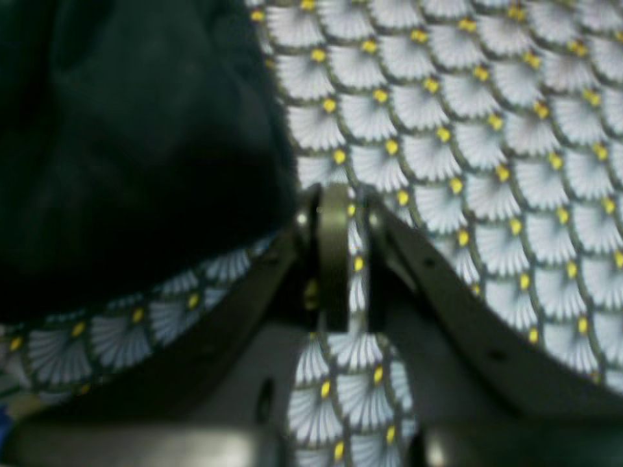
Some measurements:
- I want the one farther from the camera, the spot at pixel (523, 280) or the spot at pixel (423, 349).
= spot at pixel (523, 280)
- Pick the farther one: the spot at pixel (252, 314) or the spot at pixel (162, 296).
= spot at pixel (162, 296)
- Judge whether the spot at pixel (599, 299) lies more than 8.2 centimeters away from the camera.
= Yes.
- Find the depth of the spot at pixel (503, 38). Report lengths in centimetres. Leave out the unit.
= 18.2
- Can you tell if the spot at pixel (468, 119) is more than 10 centimeters away from the camera?
= Yes.
- Please compute the straight-line distance between the spot at pixel (252, 314) and the spot at pixel (599, 299). Report lengths in centimetres. Leave out the unit.
= 19.2
